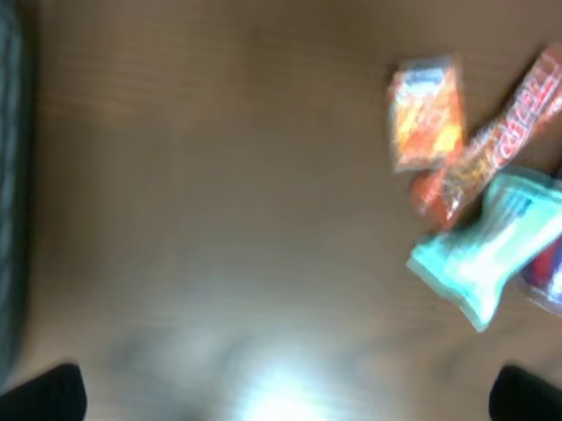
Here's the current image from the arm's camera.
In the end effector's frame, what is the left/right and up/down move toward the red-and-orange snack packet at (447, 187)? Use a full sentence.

Aligning the claw with the red-and-orange snack packet at (447, 187) in the gripper's own frame takes 14.2 cm right and 5.3 cm down.

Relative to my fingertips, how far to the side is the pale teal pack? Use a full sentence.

The horizontal offset in the image from the tool tip to the pale teal pack is 15.3 cm right.

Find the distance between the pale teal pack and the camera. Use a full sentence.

The pale teal pack lies at roughly 35.6 cm from the camera.

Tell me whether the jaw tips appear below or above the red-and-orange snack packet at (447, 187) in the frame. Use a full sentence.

In the frame, the jaw tips are below the red-and-orange snack packet at (447, 187).

